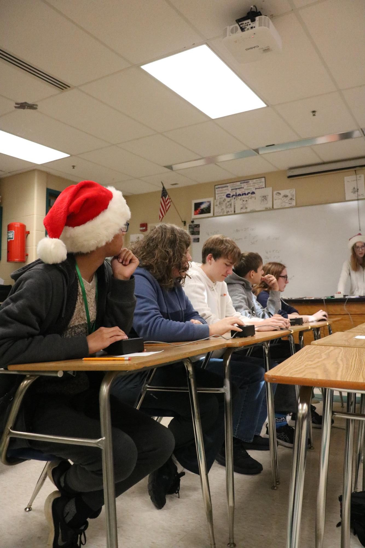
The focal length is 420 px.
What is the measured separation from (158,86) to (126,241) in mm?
3942

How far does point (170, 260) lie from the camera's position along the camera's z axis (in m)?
1.70

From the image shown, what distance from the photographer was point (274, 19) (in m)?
2.62

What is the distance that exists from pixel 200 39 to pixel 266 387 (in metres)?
2.28

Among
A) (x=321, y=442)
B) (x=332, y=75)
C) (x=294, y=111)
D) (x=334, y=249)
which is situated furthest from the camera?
(x=334, y=249)

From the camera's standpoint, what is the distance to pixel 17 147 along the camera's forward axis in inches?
183

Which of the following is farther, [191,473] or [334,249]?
[334,249]

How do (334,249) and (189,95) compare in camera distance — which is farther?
(334,249)

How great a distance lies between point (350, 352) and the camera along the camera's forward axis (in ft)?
3.79

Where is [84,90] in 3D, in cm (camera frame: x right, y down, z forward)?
(-80, -149, 340)

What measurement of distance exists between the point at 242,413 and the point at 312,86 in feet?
8.89

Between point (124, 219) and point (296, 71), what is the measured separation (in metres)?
2.48

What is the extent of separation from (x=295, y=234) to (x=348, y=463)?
455 centimetres

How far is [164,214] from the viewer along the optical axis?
571 centimetres

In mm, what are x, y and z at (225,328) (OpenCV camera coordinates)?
(169, 213, 1648)

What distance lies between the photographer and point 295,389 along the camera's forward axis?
225 cm

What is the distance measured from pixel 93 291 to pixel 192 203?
5.07 m

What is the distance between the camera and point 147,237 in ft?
5.89

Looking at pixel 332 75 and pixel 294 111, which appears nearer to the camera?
pixel 332 75

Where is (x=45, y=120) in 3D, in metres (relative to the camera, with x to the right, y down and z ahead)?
(-1.29, -1.45, 3.96)

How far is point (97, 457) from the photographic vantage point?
105 centimetres

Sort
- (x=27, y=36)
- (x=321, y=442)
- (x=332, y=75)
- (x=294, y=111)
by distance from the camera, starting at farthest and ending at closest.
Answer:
(x=294, y=111) > (x=332, y=75) > (x=27, y=36) > (x=321, y=442)

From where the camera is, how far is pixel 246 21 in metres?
2.52
